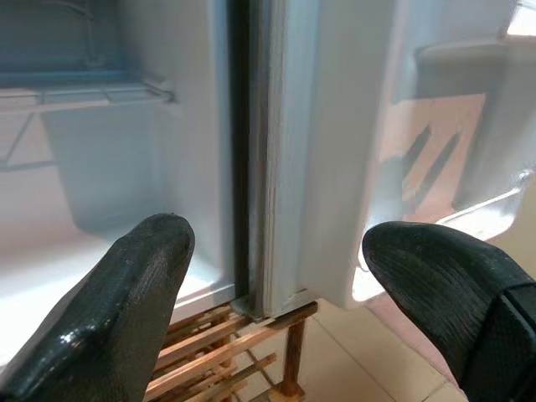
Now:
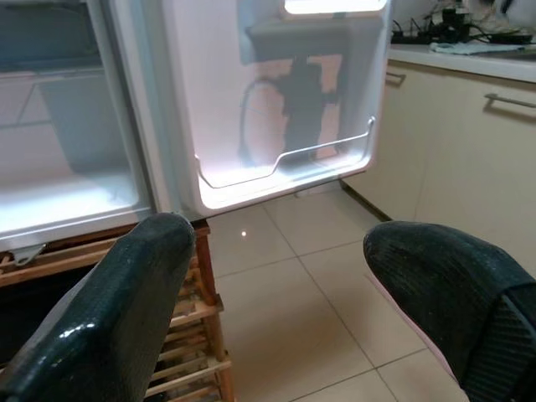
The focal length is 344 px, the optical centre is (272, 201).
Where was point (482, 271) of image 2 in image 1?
on the gripper
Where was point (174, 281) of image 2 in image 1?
on the gripper
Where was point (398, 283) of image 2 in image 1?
on the gripper
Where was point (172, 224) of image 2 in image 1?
on the gripper
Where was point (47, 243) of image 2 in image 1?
hidden
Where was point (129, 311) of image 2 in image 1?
on the gripper
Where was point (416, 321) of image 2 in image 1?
on the gripper
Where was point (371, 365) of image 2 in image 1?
out of view
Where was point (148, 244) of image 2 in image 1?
on the gripper
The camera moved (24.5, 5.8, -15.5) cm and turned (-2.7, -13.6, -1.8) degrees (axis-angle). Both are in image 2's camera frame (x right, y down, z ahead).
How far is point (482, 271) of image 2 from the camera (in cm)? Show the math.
Match in image 1: it moves with the camera, so can't triangulate
Estimated depth: about 6.4 cm
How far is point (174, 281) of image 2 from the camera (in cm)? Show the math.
Match in image 1: it moves with the camera, so can't triangulate
Estimated depth: about 8.8 cm
